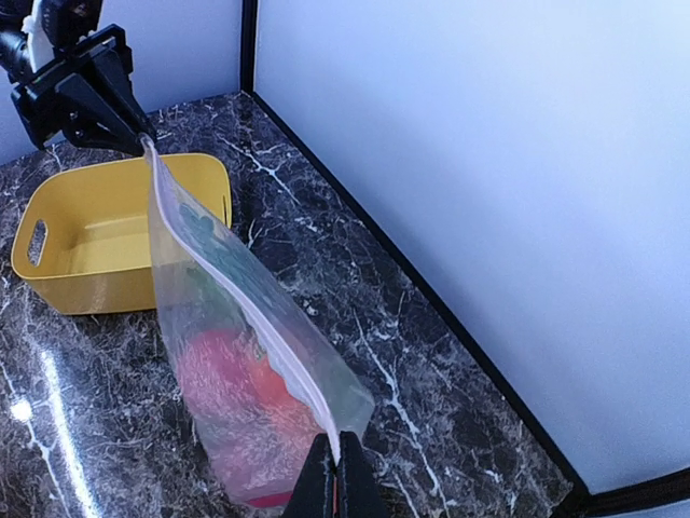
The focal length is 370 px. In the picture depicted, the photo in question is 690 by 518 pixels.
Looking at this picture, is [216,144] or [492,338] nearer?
[492,338]

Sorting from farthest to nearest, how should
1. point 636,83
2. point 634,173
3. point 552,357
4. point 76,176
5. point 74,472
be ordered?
point 76,176 > point 552,357 > point 74,472 > point 634,173 > point 636,83

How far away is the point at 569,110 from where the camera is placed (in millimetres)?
306

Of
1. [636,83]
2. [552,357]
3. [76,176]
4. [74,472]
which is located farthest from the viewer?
[76,176]

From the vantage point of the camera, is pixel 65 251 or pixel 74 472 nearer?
pixel 74 472

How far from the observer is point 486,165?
1.402 feet

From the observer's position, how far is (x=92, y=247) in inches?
20.20

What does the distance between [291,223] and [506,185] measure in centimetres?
34.8

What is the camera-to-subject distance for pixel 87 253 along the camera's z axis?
50.6 cm

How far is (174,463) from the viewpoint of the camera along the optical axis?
1.175ft

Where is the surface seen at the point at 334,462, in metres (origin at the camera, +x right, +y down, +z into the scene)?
(0.000, 0.047, 0.078)

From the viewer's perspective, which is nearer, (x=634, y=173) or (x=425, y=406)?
(x=634, y=173)

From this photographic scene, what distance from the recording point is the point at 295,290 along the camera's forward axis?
53.7 cm

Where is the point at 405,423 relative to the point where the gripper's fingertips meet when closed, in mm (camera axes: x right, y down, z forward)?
(91, 158, 343)

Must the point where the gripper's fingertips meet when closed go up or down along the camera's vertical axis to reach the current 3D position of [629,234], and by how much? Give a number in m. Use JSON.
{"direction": "up", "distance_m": 0.077}

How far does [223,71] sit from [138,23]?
10.93 inches

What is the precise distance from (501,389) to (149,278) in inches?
20.08

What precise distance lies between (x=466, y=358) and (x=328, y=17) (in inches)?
24.26

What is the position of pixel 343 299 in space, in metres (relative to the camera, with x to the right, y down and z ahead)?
(0.013, 0.058, 0.539)

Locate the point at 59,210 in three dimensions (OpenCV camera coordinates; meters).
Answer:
(-0.435, -0.077, 0.470)

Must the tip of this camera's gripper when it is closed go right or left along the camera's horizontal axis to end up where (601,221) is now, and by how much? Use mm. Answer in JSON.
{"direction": "right", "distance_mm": 280}

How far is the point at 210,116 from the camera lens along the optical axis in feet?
2.60

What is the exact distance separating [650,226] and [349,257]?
0.43 meters

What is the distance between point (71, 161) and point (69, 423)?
55.6 cm

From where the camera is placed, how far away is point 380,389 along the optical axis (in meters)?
0.46

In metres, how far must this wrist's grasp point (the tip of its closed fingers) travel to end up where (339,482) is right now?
0.02

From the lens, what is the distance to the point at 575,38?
0.27 metres
